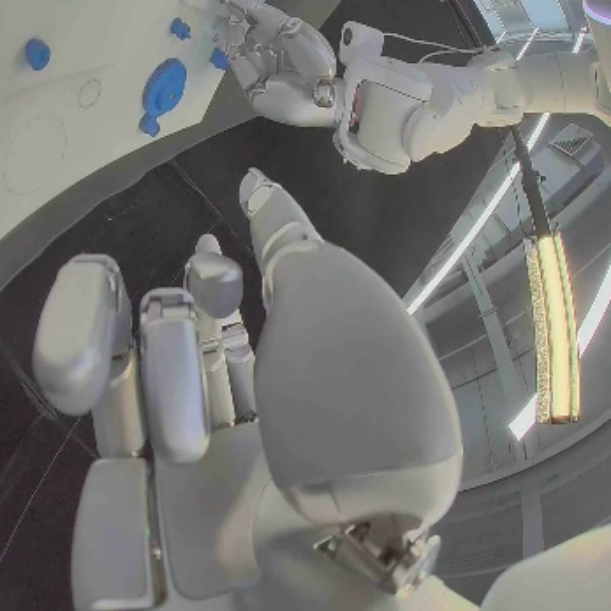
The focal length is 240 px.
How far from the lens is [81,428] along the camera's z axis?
0.444 meters

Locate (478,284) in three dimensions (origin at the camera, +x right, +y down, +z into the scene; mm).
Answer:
(2038, -156, 2409)

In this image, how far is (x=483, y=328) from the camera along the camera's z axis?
2431mm

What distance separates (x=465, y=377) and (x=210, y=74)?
3.332 metres

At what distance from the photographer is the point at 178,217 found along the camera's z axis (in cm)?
70.0

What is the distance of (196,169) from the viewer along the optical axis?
0.731m

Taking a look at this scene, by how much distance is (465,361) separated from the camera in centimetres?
262.0

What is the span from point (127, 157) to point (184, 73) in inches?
4.67

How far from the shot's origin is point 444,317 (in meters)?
2.778

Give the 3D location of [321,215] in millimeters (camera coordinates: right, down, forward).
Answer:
(81, -349, 1123)

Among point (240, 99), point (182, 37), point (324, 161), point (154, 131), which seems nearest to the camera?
point (182, 37)

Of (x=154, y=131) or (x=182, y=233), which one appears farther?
(x=182, y=233)

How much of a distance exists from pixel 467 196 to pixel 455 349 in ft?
6.408

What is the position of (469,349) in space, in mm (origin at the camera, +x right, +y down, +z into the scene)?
(2051, 470, 2603)

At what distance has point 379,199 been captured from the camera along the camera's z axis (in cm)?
112.1

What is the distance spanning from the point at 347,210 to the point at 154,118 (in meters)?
1.016

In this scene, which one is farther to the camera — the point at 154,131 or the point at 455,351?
the point at 455,351

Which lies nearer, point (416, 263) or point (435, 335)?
point (416, 263)

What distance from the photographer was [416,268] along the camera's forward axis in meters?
1.293

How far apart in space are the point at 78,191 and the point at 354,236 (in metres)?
1.144

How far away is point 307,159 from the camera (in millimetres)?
1003

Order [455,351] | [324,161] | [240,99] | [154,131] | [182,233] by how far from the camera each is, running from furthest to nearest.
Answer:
1. [455,351]
2. [324,161]
3. [182,233]
4. [240,99]
5. [154,131]

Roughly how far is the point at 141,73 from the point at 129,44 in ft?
0.137
